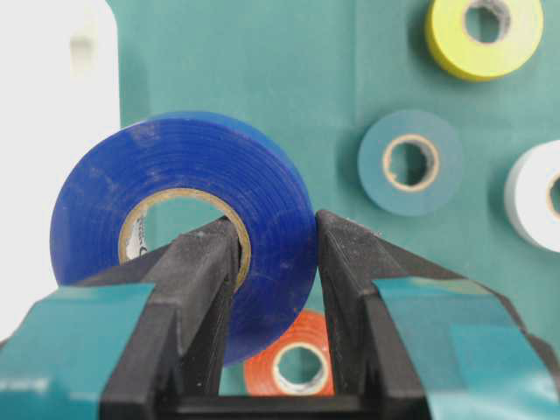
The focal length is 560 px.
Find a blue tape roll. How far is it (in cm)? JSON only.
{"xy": [415, 127], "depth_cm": 37.1}
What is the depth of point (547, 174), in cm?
37.0
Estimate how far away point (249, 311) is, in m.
0.16
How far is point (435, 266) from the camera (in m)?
0.11
